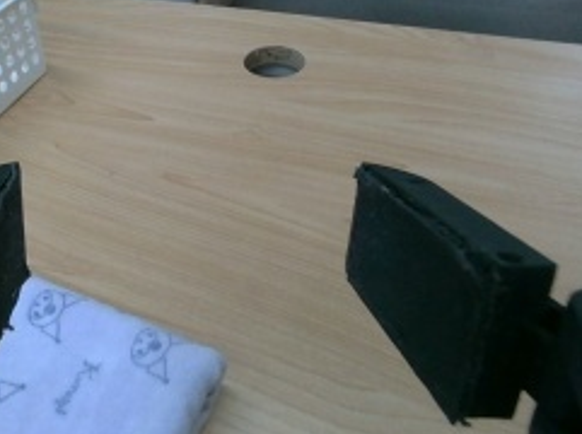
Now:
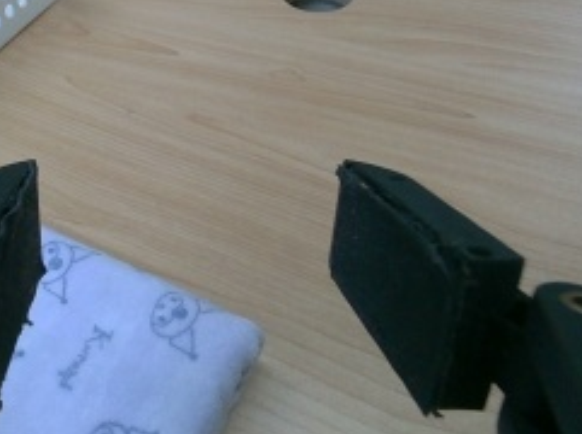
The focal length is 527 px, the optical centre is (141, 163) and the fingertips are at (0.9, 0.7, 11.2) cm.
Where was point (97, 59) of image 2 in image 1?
[82, 126]
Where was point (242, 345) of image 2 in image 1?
[206, 370]
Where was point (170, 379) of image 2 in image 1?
[147, 401]
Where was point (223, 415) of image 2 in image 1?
[192, 431]
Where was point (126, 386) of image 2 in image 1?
[112, 409]
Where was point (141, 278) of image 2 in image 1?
[122, 318]
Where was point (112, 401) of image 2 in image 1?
[100, 422]
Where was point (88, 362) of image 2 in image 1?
[79, 391]
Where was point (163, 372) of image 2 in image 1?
[142, 395]
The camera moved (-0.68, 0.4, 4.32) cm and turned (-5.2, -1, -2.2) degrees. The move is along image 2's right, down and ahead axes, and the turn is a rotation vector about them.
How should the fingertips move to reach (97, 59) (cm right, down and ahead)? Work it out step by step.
Match in image 1: (82, 126)
Lens distortion: small
Without the rotation = (82, 126) rotated by (5.2, 1, 2.2) degrees = (93, 76)
Disparity in y = 76 − 59 = 17 px
Pixels from centre = 76 − 163 = -87 px
Depth = (focal length × move down − pixels from centre × move ahead) / disparity = (527 × 0.4 − (-87) × 4.32) / 17 = (210.8 − (-375.84)) / 17 = 586.64 / 17 = 34.5 cm
Right of the camera = (x − centre x) × depth / focal length = (97 − 141) × 34.5 / 527 = -2.9 cm
Down from the camera = (y − centre y) × depth / focal length = (59 − 163) × 34.5 / 527 = -6.8 cm
Offset = (right, down, depth) − fingertips = (-2.9, -6.8, 34.5) − (0.9, 0.7, 11.2) = (-3.8, -7.5, 23.3) cm
If I closed now, would that point be between the fingertips? no
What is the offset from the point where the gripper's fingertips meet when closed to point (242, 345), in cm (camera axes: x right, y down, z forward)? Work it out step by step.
Match in image 1: (206, 370)
Lens distortion: small
Without the rotation = (206, 370) rotated by (5.2, 1, 2.2) degrees = (206, 319)
Disparity in x = 206 − 242 = -36 px
Pixels from centre = 206 − 141 = 65 px
Depth = (focal length × move right − pixels from centre × move ahead) / disparity = (527 × (-0.68) − 65 × 4.32) / (-36) = (-358.36 − 280.8) / (-36) = -639.16 / (-36) = 17.8 cm
Right of the camera = (x − centre x) × depth / focal length = (242 − 141) × 17.8 / 527 = 3.4 cm
Down from the camera = (y − centre y) × depth / focal length = (345 − 163) × 17.8 / 527 = 6.1 cm
Offset = (right, down, depth) − fingertips = (3.4, 6.1, 17.8) − (0.9, 0.7, 11.2) = (2.5, 5.4, 6.6) cm
If I closed now, would that point be between the fingertips? no
